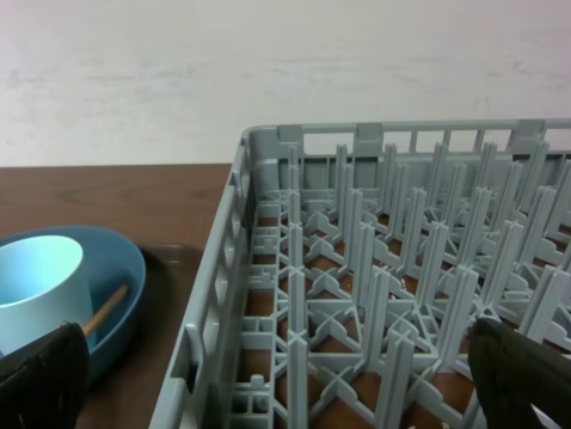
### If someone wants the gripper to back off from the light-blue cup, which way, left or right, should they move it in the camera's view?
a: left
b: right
b: right

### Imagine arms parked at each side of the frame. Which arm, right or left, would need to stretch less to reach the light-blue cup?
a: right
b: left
b: left

